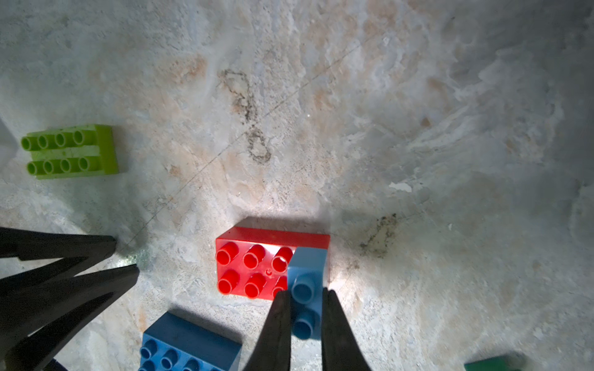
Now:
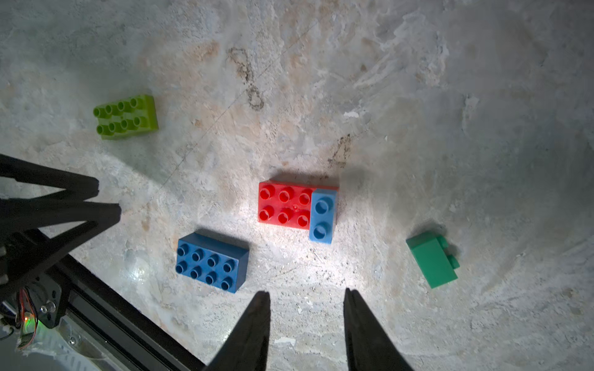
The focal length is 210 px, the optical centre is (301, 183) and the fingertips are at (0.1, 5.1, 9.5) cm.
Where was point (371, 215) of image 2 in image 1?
[416, 326]
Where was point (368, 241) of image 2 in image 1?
[410, 358]
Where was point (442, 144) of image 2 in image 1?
[534, 246]
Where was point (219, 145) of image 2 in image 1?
[204, 204]
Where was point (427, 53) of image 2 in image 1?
[529, 112]
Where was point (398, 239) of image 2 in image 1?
[453, 362]
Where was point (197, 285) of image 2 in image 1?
out of view
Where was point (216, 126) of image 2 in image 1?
[200, 178]
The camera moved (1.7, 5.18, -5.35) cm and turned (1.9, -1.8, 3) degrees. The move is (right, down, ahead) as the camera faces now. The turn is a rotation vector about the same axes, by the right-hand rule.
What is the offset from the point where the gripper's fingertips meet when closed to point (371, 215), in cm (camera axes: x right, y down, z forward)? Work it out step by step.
Match in image 1: (416, 326)
Lens distortion: small
Without the rotation = (416, 326) rotated by (-1.9, 1.8, -3) degrees = (435, 333)
Parallax in y = 333 − 215 = 118 px
Pixels from centre = 333 − 183 = 150 px
Depth = (focal length × move down − pixels from centre × move ahead) / parallax = (210 × 5.18 − 150 × (-5.35)) / 118 = (1087.8 − (-802.5)) / 118 = 1890.3 / 118 = 16.0 cm
Right of the camera = (x − centre x) × depth / focal length = (371 − 301) × 16.0 / 210 = 5.3 cm
Down from the camera = (y − centre y) × depth / focal length = (215 − 183) × 16.0 / 210 = 2.4 cm
Offset = (right, down, depth) − fingertips = (5.3, 2.4, 16.0) − (0.1, 5.1, 9.5) = (5.2, -2.7, 6.5) cm
Between the fingers? no
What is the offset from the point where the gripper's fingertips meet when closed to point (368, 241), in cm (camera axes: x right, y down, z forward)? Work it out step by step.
Match in image 1: (410, 358)
Lens distortion: small
Without the rotation = (410, 358) rotated by (-1.9, 1.8, -3) degrees = (432, 367)
Parallax in y = 367 − 241 = 126 px
Pixels from centre = 367 − 183 = 184 px
Depth = (focal length × move down − pixels from centre × move ahead) / parallax = (210 × 5.18 − 184 × (-5.35)) / 126 = (1087.8 − (-984.4)) / 126 = 2072.2 / 126 = 16.4 cm
Right of the camera ≈ 5.2 cm
Down from the camera ≈ 4.3 cm
Offset = (right, down, depth) − fingertips = (5.2, 4.3, 16.4) − (0.1, 5.1, 9.5) = (5.1, -0.8, 6.9) cm
Between the fingers? no
